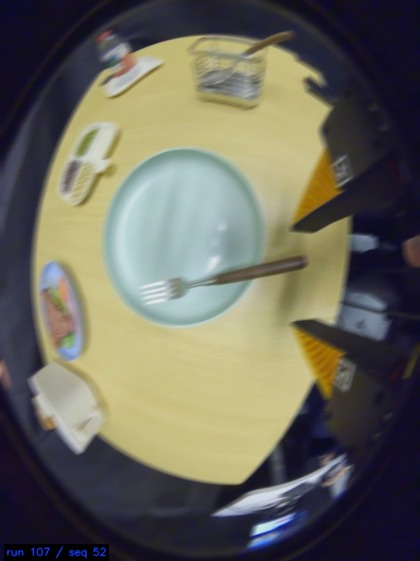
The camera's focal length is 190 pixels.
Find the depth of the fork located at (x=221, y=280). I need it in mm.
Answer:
181 mm
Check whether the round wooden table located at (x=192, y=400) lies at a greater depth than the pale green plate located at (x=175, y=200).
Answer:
yes
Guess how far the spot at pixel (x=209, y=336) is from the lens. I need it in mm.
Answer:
223 mm
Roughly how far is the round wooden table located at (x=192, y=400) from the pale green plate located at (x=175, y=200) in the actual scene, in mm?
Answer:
274 mm
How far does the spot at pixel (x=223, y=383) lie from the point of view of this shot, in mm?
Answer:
228 mm
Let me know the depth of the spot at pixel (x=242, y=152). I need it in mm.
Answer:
190 mm
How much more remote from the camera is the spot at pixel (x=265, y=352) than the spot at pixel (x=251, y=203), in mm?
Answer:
32 mm
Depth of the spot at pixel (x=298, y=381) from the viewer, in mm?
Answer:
213 mm
